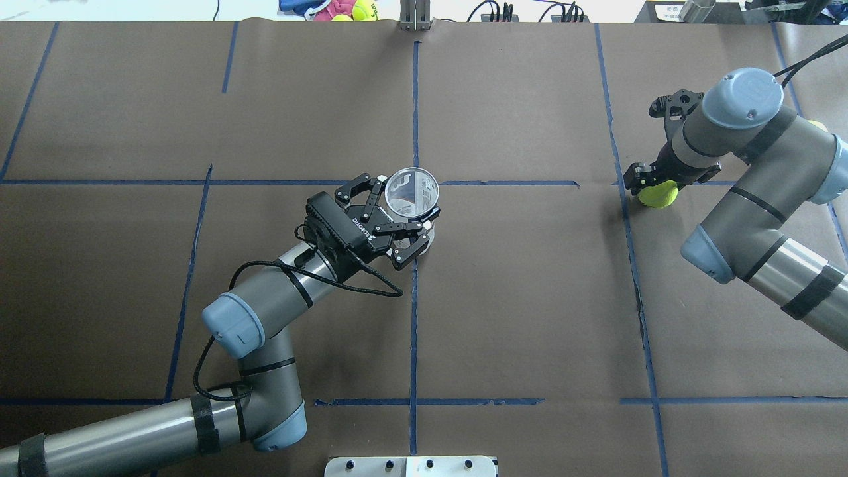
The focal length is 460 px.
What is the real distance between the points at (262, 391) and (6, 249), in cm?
61.2
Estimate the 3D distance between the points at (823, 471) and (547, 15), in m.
1.063
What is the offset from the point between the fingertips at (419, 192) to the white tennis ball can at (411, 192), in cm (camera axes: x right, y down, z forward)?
-1.3, -0.7, 6.9
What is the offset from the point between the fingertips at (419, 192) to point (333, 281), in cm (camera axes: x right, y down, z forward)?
-10.7, 12.1, -9.2
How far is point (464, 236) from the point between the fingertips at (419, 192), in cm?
20.7
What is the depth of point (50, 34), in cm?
101.9
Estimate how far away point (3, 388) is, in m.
0.758
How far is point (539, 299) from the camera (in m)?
0.820
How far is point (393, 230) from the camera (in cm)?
62.6
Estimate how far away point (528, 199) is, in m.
0.891
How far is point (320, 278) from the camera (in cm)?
57.1
